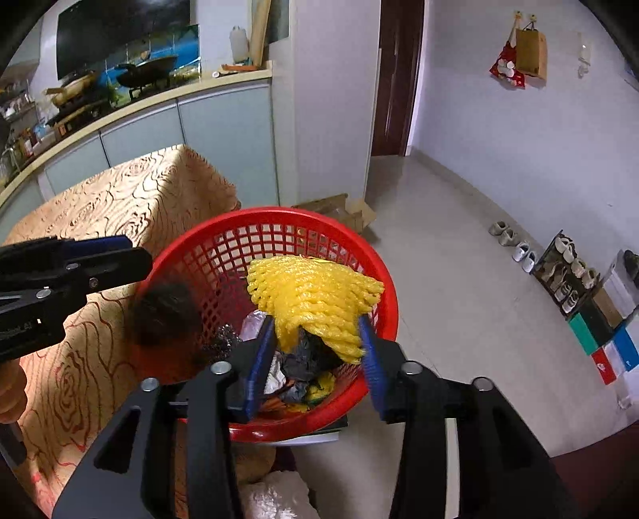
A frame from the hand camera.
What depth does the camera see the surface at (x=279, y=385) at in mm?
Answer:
208 millimeters
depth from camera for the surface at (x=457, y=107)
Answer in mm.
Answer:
1361 millimeters
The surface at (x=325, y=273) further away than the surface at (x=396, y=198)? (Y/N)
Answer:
N
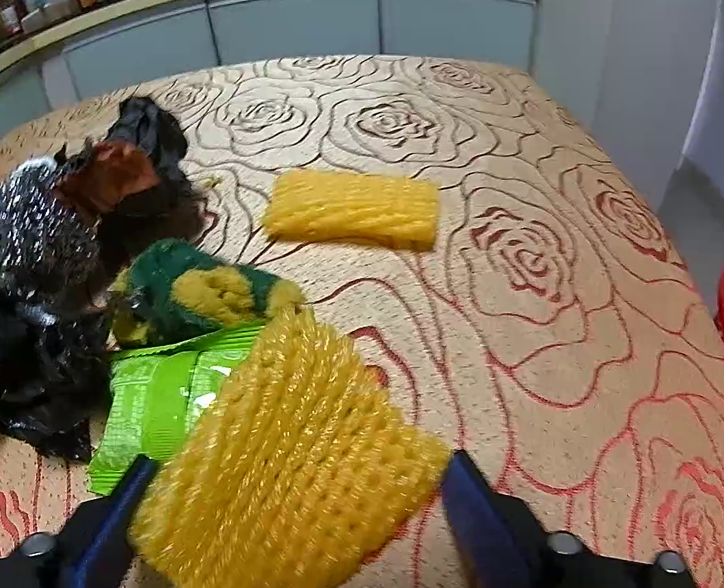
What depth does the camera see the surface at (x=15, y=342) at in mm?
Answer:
106 millimeters
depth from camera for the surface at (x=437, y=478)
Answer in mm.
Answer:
108 millimeters
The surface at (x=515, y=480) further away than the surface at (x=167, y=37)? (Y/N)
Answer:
N
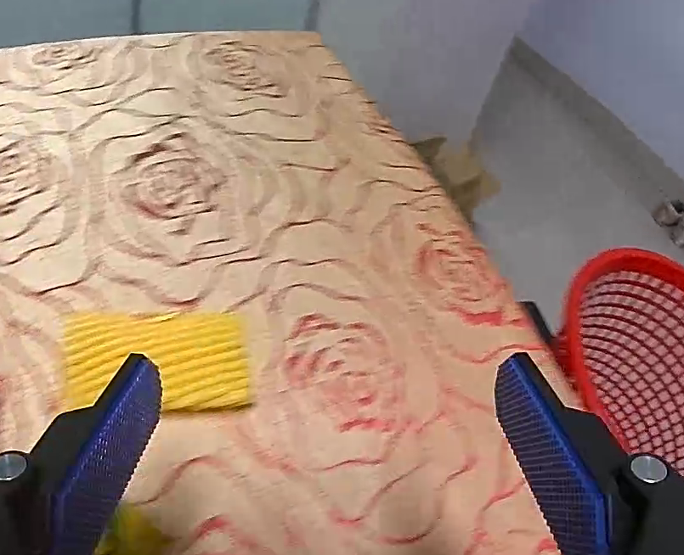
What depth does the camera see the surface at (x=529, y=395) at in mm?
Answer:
101 millimeters
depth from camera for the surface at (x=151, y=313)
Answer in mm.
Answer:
226 millimeters
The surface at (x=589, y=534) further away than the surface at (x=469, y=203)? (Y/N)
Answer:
N
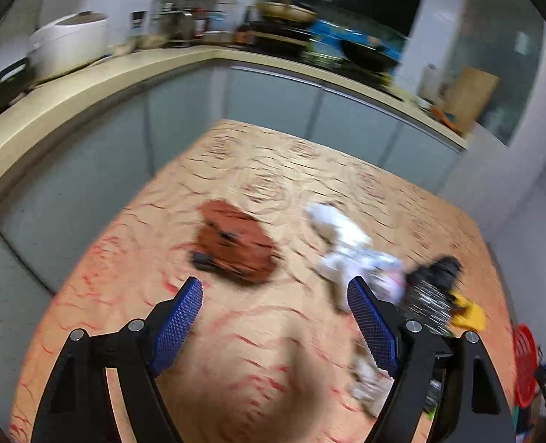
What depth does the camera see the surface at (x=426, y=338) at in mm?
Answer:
61 millimeters
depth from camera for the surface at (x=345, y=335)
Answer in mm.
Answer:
182 millimeters
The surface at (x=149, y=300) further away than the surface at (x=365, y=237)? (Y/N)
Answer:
N
